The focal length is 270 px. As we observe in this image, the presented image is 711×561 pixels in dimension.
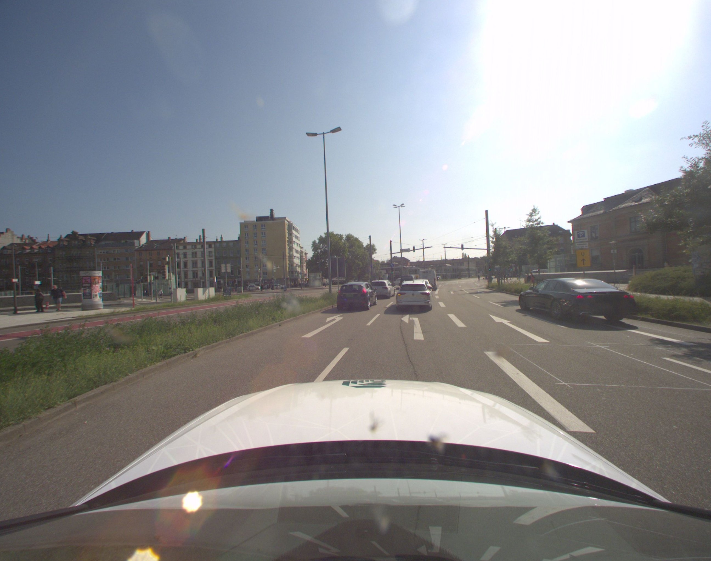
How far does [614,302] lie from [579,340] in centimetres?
294

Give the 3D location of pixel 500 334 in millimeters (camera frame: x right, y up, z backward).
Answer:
(3738, -1478, -7110)

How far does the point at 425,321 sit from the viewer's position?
954 cm

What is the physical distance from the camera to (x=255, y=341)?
22.3ft

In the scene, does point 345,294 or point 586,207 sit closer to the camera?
point 345,294

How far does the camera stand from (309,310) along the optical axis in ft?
39.8

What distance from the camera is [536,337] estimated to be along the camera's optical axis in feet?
22.2

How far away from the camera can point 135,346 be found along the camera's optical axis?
5.37m

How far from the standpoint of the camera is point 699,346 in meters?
5.50

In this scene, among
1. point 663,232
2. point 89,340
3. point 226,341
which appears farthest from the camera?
point 663,232

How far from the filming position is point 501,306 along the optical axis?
14.1 m

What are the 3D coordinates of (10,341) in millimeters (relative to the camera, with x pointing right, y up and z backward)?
(-11067, -1966, -8411)

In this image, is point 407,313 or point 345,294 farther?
point 345,294

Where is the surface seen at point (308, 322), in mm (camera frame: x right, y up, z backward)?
(-1899, -1575, -9686)

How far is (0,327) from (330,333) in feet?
53.3

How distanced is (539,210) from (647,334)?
48.7ft

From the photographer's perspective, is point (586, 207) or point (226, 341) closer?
point (226, 341)

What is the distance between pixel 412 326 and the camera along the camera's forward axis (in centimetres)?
843

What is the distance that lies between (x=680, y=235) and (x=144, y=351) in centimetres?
1389

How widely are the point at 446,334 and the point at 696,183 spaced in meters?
8.14

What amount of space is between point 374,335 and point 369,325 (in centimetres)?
154

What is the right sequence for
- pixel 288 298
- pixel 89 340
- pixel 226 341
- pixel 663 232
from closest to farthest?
pixel 89 340 < pixel 226 341 < pixel 663 232 < pixel 288 298

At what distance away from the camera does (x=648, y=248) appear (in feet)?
128
